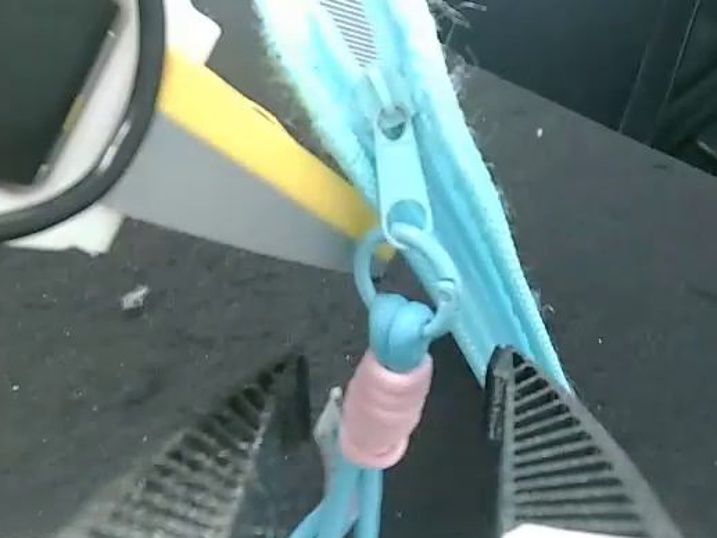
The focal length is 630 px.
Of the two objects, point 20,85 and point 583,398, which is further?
point 583,398

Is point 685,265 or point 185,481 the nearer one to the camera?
point 185,481

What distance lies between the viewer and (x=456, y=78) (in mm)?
463

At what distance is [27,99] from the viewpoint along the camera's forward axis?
7.3 cm

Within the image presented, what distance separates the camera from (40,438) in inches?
9.10

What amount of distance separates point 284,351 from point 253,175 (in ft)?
0.600

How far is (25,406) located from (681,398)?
0.883ft

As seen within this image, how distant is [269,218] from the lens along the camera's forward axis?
10.1 centimetres

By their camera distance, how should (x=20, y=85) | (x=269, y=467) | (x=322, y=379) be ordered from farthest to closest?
1. (x=322, y=379)
2. (x=269, y=467)
3. (x=20, y=85)

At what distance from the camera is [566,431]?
3.97 inches

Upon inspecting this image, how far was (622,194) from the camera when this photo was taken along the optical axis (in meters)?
0.379

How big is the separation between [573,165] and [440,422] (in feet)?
0.703

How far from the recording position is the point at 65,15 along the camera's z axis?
0.237 ft

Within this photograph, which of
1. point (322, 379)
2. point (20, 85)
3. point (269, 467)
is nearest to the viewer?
point (20, 85)

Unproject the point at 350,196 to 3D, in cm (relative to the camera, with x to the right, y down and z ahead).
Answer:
(-0.2, -1.4, 12.1)

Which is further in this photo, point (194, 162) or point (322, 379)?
point (322, 379)

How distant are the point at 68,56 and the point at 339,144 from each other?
2.20 inches

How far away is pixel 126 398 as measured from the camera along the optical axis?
24.5cm

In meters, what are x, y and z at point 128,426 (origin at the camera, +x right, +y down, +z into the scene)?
(-0.086, 0.059, 0.237)

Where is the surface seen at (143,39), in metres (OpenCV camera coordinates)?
(-0.026, -0.027, 0.075)

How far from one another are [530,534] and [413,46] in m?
0.084

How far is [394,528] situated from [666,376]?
5.72 inches

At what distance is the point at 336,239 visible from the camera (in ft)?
0.396
